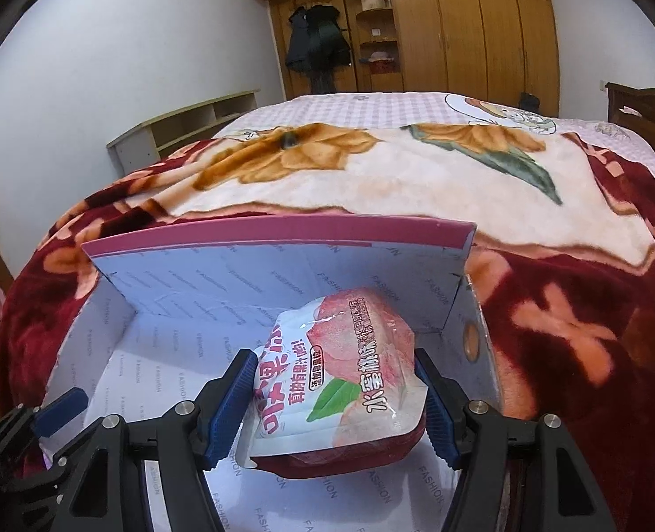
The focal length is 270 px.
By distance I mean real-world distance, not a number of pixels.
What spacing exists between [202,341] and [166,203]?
0.312 m

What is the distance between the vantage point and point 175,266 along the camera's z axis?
15.5cm

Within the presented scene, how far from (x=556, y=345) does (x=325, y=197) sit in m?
0.282

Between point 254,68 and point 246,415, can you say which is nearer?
point 246,415

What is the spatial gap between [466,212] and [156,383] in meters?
0.336

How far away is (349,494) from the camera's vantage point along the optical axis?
0.096m

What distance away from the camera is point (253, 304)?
170mm

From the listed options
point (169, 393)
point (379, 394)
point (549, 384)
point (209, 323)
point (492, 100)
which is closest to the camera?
point (379, 394)

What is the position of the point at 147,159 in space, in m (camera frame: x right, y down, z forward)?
(-0.913, -0.553, 1.092)

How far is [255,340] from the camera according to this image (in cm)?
17.4

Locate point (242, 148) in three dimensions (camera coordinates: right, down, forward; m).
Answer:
(-0.179, -0.248, 0.518)

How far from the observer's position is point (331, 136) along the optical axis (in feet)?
1.712

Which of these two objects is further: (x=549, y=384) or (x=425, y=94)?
(x=425, y=94)

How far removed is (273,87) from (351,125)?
2.721 metres

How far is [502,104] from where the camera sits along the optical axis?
1829 mm

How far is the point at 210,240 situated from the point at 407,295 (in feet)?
0.339

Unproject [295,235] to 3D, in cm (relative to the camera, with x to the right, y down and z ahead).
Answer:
(-1.4, -1.3, 11.7)

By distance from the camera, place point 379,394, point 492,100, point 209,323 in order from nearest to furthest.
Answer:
point 379,394 → point 209,323 → point 492,100

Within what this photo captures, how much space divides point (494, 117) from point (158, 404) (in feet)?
2.613

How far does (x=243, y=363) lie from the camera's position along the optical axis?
9.7cm

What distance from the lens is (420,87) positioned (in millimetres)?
2021

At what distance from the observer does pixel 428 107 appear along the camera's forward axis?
60.8 centimetres

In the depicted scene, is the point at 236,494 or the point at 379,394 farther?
the point at 236,494
